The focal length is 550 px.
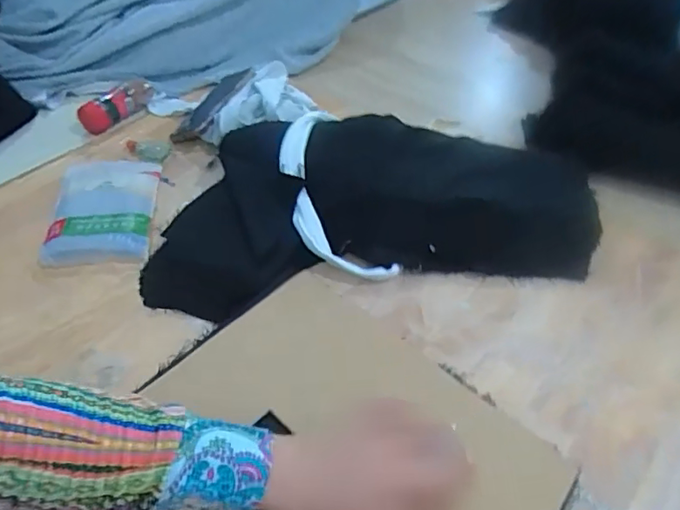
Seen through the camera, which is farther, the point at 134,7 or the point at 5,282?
the point at 134,7

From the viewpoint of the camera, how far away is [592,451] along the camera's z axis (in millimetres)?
448

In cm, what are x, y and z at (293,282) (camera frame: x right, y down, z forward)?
(-4.6, 2.7, 54.8)

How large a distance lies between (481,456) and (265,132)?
17.43 inches

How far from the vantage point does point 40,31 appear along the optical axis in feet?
2.791

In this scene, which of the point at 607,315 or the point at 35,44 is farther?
the point at 35,44

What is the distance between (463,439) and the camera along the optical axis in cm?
43.6

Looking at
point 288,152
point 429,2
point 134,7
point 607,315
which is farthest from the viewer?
point 429,2

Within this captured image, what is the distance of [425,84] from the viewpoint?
919 millimetres

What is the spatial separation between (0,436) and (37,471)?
29mm

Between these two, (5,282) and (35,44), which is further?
(35,44)

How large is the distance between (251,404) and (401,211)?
0.260 metres

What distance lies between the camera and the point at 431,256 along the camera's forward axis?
1.907ft

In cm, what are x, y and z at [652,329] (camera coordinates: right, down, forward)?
(29.9, 7.1, 52.4)

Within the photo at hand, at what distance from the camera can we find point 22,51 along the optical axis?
849 millimetres

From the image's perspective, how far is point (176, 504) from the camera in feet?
1.134

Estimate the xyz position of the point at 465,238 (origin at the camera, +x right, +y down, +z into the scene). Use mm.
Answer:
(132, -17, 584)

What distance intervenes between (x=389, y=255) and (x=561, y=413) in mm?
223

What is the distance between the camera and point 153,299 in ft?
1.830

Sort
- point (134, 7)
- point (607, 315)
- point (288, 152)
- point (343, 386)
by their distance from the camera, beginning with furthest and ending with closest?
1. point (134, 7)
2. point (288, 152)
3. point (607, 315)
4. point (343, 386)

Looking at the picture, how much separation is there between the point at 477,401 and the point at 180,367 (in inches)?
10.05

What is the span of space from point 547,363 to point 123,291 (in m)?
0.421

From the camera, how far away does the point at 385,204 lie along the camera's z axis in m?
0.593
